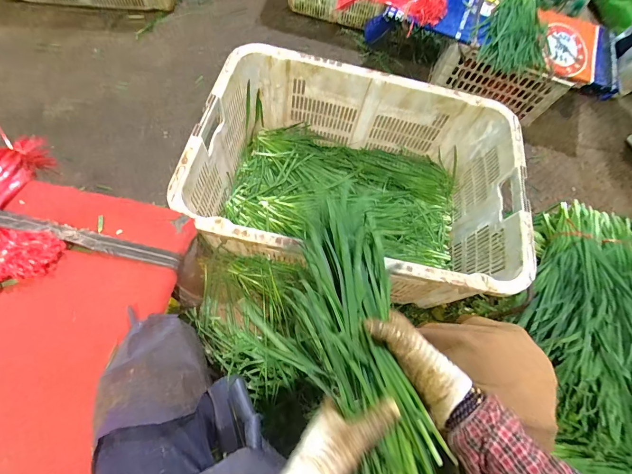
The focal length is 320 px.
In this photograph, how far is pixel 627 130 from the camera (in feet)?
4.098

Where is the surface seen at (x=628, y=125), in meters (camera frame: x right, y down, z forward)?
(1.223, -0.435, 1.245)

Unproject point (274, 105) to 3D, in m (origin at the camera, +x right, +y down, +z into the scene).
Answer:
(-0.112, -0.352, 0.856)

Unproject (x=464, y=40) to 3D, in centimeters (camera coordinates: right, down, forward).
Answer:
(48.1, -64.0, 103.4)

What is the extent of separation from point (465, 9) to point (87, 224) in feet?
4.295

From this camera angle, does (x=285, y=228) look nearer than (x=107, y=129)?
Yes

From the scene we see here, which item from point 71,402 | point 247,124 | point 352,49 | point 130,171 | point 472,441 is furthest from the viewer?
point 352,49

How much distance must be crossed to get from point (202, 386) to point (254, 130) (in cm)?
69.0

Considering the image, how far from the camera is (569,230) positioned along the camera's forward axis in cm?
66.6

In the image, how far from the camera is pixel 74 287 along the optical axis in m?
0.456

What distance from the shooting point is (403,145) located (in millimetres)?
907

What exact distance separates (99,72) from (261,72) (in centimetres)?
75.2

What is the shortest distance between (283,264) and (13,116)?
103.6cm

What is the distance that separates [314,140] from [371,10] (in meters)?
0.725

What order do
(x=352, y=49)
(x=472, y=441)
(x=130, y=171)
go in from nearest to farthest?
(x=472, y=441)
(x=130, y=171)
(x=352, y=49)

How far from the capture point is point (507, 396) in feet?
1.369

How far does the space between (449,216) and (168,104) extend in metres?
0.987

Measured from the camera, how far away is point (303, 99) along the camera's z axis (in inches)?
32.61

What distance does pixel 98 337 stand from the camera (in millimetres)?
439

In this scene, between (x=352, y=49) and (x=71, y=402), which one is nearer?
(x=71, y=402)

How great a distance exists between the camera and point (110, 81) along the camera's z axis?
1.119 m

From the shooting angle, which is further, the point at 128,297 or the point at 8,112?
the point at 8,112

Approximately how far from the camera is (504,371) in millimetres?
428
